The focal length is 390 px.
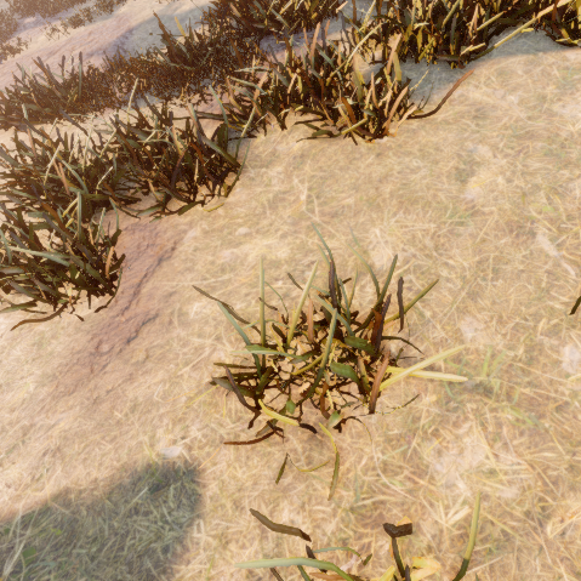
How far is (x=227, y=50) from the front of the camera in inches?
328

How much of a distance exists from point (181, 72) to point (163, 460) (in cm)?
849

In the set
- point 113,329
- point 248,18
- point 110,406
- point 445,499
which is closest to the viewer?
point 445,499

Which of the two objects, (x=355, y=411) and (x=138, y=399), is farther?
(x=138, y=399)

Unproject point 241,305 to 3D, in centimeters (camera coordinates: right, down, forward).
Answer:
(-58, 18, 487)

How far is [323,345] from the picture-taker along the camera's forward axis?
4213 mm

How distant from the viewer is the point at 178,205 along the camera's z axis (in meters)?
6.44

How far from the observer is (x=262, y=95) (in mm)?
6432

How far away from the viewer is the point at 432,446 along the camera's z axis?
3324 millimetres

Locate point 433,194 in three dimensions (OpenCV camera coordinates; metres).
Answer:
(1.89, -1.26, 4.94)

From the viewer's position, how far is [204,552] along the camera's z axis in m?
3.31

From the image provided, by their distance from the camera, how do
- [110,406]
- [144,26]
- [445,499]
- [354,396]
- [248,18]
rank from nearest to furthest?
[445,499], [354,396], [110,406], [248,18], [144,26]

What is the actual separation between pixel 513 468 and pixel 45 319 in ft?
18.6

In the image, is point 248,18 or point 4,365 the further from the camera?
point 248,18

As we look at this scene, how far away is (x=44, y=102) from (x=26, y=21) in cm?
953

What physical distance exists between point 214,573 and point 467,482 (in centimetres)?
215

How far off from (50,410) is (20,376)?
801mm

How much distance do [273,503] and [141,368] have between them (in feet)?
7.35

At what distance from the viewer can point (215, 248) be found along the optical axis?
5.62 meters

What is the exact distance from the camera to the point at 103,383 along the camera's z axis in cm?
466

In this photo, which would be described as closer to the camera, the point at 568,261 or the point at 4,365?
the point at 568,261

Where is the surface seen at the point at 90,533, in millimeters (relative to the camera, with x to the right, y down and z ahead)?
(-1751, 2138, 3628)

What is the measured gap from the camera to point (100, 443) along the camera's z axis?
4.18m
